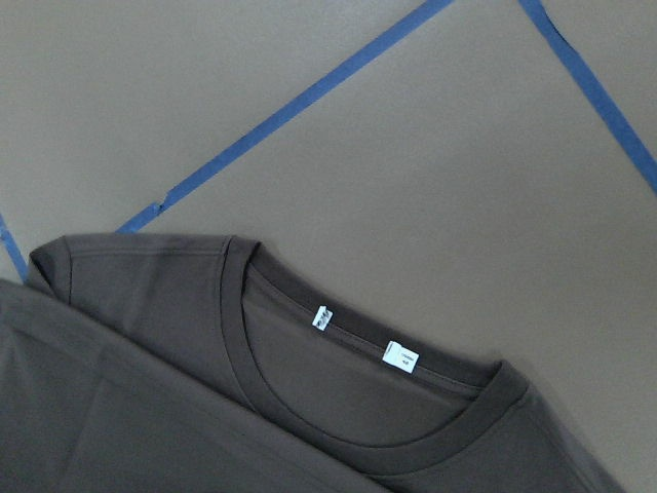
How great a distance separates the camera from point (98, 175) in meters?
0.35

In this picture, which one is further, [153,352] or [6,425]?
[6,425]

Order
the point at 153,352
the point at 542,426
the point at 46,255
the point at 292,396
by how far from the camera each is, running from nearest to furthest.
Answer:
the point at 542,426, the point at 292,396, the point at 153,352, the point at 46,255

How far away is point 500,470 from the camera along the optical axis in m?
0.28

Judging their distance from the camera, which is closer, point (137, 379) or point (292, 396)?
point (292, 396)

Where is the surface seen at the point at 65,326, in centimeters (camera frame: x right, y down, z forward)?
(-19.6, 6.0, 35.0)

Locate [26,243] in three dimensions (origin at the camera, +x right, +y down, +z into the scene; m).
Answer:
(-0.232, -0.001, 0.361)

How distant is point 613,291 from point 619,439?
81mm

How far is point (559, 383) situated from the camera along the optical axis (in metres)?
0.27

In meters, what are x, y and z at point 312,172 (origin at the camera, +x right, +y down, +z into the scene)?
(-0.011, -0.047, 0.305)

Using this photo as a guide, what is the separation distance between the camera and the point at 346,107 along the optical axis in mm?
300

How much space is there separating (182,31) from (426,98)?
178 millimetres

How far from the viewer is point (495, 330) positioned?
0.908ft

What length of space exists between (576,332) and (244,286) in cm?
20.2

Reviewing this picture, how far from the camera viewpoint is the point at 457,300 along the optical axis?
0.28 metres

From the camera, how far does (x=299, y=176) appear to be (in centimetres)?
30.7

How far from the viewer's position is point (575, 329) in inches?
10.48

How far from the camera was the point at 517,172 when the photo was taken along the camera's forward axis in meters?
0.28

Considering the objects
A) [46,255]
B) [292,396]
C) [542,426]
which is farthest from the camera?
[46,255]

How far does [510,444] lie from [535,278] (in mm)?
96

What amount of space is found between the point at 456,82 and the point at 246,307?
193mm

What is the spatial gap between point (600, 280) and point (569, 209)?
0.04 m

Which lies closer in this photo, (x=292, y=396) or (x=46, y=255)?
(x=292, y=396)
